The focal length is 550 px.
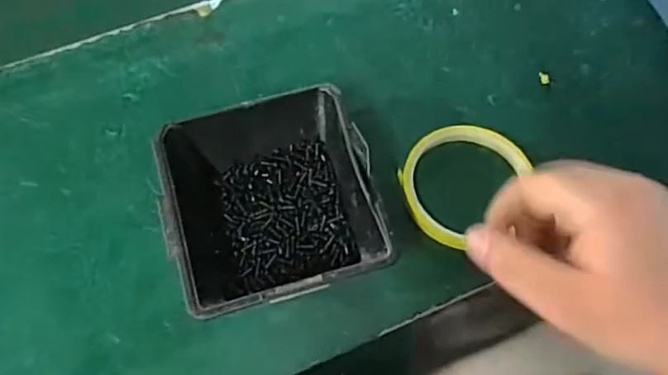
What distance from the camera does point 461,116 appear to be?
409 millimetres

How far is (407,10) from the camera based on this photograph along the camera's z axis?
0.44 meters

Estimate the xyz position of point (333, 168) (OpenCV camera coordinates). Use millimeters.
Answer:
(0, -13, 374)

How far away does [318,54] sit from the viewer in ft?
1.38

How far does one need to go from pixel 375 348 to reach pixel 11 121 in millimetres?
402

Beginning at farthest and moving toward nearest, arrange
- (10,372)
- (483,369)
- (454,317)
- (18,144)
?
1. (454,317)
2. (483,369)
3. (18,144)
4. (10,372)

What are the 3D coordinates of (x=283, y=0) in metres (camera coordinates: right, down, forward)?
(-0.040, -0.148, 0.436)

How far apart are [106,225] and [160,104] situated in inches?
3.78

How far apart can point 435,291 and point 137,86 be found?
0.853ft

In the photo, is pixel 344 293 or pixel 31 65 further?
pixel 31 65

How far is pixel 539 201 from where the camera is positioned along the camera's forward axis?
0.27 m

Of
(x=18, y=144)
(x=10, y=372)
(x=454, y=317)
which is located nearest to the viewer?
(x=10, y=372)

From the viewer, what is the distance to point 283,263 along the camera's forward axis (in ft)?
1.16

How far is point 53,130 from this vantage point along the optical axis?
0.39m

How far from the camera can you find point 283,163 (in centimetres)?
37.7

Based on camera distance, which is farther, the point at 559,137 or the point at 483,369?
the point at 483,369

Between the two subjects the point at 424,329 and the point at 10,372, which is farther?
the point at 424,329

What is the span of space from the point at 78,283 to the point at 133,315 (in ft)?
0.14

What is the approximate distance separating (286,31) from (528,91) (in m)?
0.19

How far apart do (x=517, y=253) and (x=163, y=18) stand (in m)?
0.33

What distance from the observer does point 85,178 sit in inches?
15.01

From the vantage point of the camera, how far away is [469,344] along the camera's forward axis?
567 mm

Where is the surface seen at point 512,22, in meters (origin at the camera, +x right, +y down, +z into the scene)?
(0.143, -0.132, 0.441)
